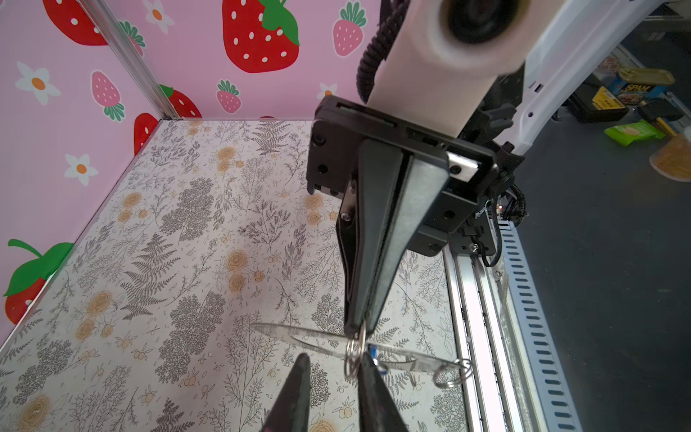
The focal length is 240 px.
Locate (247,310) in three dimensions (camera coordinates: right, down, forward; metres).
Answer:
(-0.143, 0.127, 0.397)

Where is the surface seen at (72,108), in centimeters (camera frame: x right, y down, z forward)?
(-54.3, -23.2, 50.0)

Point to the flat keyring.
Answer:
(292, 333)

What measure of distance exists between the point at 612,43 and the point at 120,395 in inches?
28.59

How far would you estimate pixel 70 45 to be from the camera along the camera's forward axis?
492mm

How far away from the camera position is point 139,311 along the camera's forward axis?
0.408m

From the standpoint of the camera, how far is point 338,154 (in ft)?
0.427

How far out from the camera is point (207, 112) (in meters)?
0.720

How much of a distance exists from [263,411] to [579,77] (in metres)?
0.542

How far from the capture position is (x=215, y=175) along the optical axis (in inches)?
21.87

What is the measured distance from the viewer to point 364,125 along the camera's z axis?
12.2 cm

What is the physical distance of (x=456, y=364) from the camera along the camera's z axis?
0.334 m

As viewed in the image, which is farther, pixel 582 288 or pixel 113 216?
pixel 113 216

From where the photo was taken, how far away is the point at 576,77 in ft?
0.890

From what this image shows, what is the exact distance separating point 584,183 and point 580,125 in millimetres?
173

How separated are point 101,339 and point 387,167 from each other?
20.68 inches

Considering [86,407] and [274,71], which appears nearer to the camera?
[86,407]

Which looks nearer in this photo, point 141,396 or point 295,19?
point 141,396
